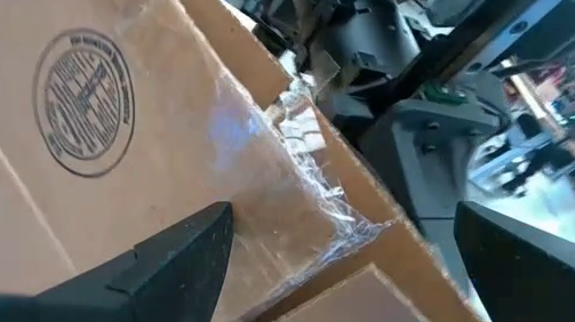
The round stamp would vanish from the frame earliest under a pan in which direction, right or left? Right
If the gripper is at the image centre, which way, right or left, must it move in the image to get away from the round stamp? Right
